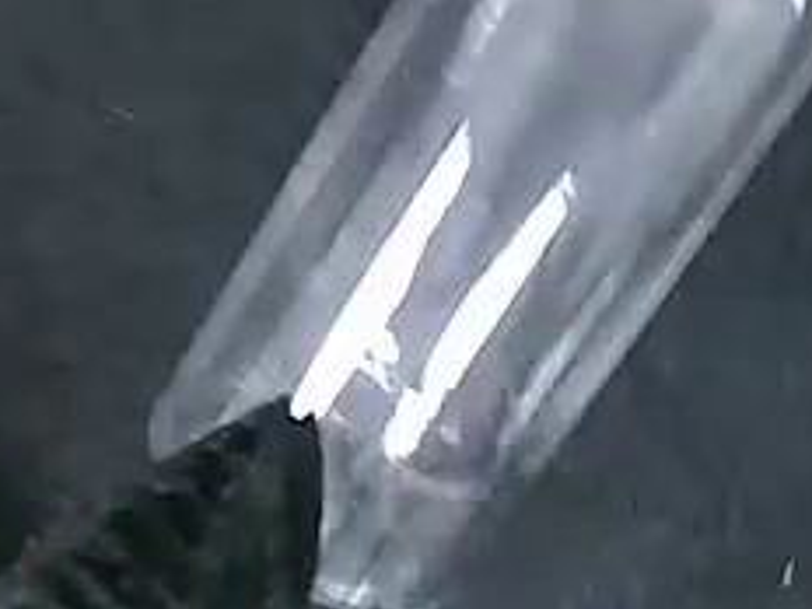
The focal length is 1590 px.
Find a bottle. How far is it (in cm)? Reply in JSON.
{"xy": [621, 12], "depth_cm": 18.7}
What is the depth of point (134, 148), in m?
0.20
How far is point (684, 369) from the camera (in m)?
0.20
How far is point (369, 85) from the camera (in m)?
0.20
